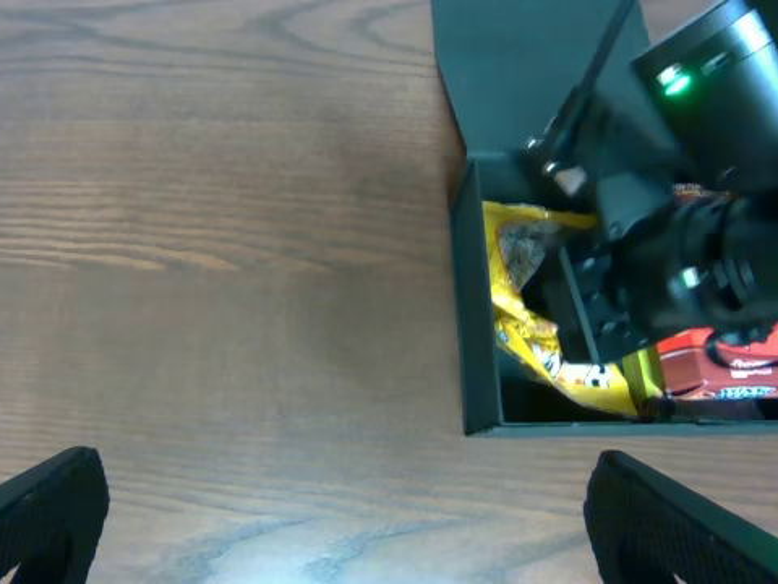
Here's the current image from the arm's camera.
In the left-right direction, the yellow candy bag at 522,226 is displaced from the claw by 13.3 cm to the right.
Moving straight along its axis, the tool tip reaches the level of the yellow candy bag at 522,226 after 29.8 cm.
Measured from the fingertips, the red carton at 699,380 is 30.0 cm away.
